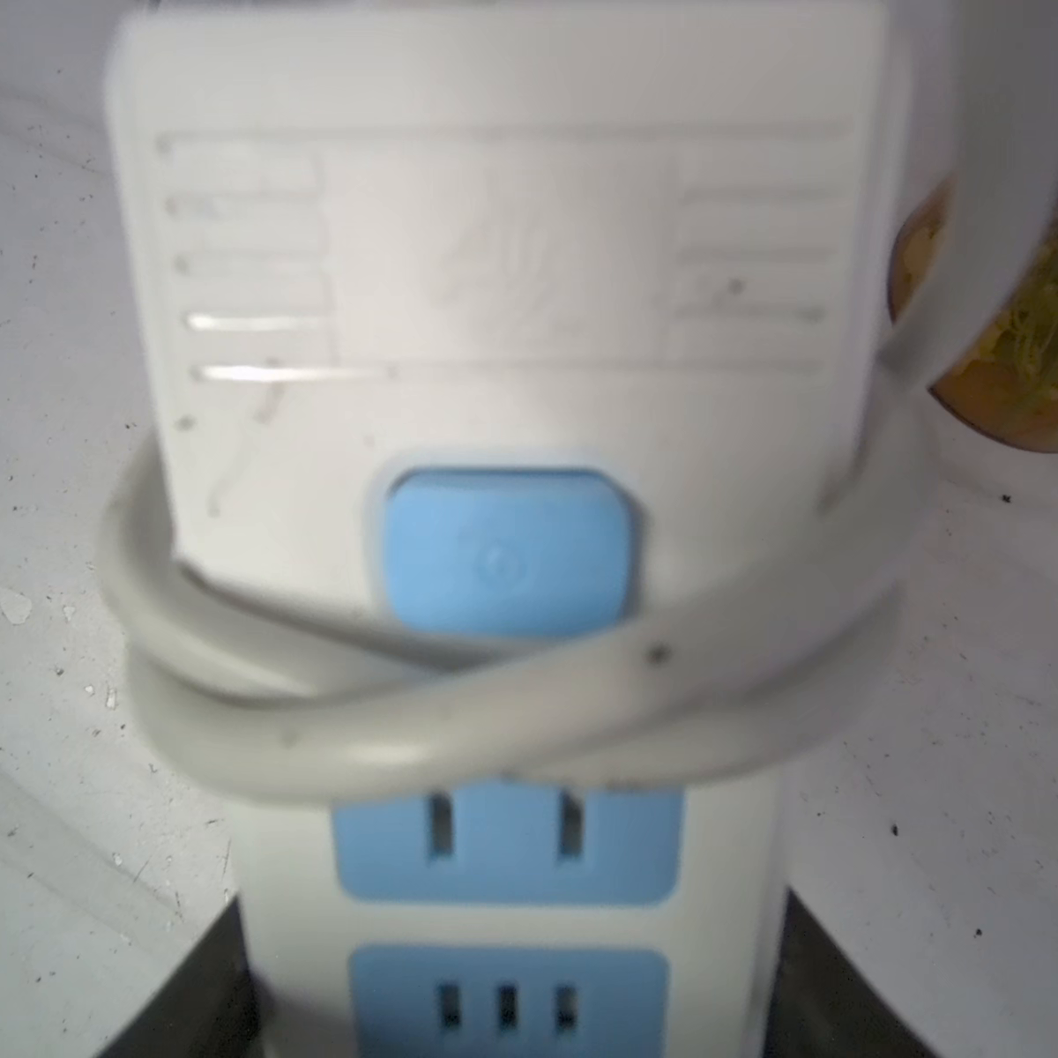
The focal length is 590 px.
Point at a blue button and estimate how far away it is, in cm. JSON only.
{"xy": [506, 556], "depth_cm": 5.2}
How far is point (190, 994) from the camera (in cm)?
6.1
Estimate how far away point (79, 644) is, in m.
0.251
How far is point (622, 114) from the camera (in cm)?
4.5
